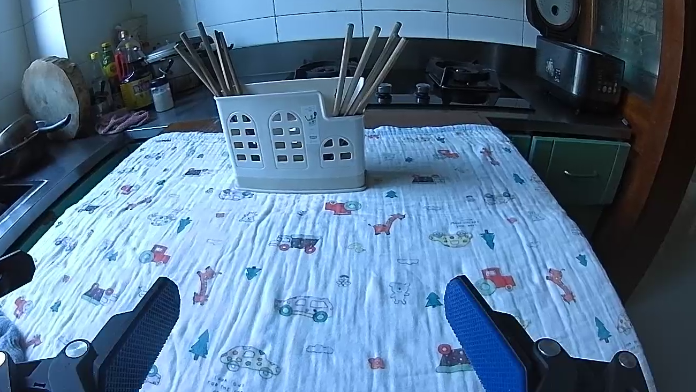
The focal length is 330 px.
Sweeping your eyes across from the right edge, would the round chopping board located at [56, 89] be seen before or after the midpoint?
after
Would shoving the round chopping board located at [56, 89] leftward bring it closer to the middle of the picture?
no
